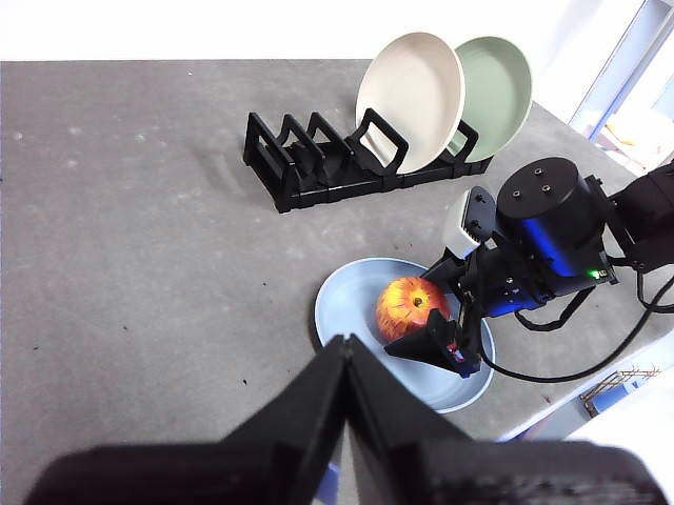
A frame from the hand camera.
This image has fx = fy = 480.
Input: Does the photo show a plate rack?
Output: Yes.
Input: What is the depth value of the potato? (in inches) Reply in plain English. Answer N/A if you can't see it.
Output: N/A
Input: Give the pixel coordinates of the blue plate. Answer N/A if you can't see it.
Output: column 348, row 316
